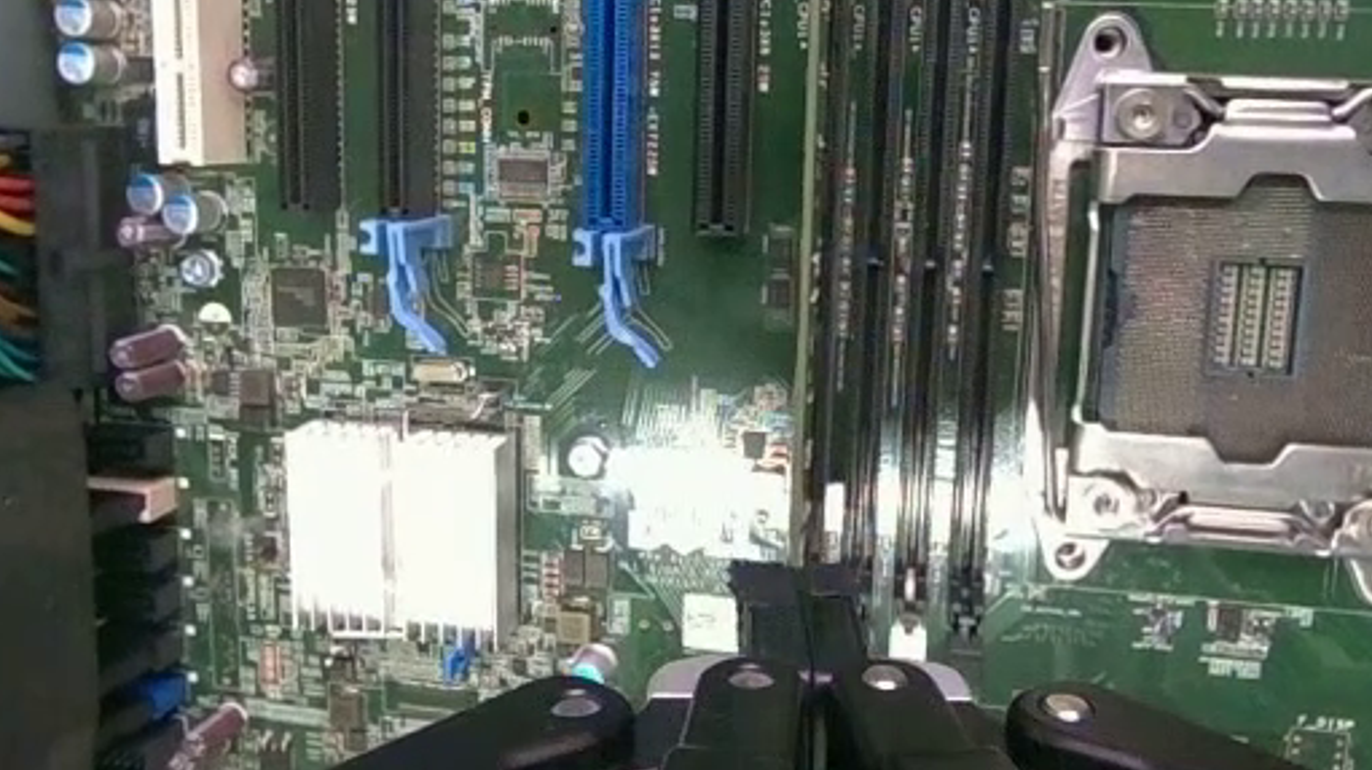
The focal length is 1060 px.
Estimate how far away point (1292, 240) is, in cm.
18.4
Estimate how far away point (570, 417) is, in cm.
21.1
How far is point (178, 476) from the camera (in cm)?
22.6
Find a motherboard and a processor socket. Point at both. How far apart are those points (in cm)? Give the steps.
Motherboard: at (954, 105), depth ≈ 19.1 cm
Processor socket: at (1265, 366), depth ≈ 18.8 cm
Gap in the image plane ≈ 7.3 cm
Depth gap = 19.1 − 18.8 = 0.3 cm
Straight-line distance = √(gap in the image plane² + depth gap²) = √(7.3² + 0.3²) = 7.3 cm
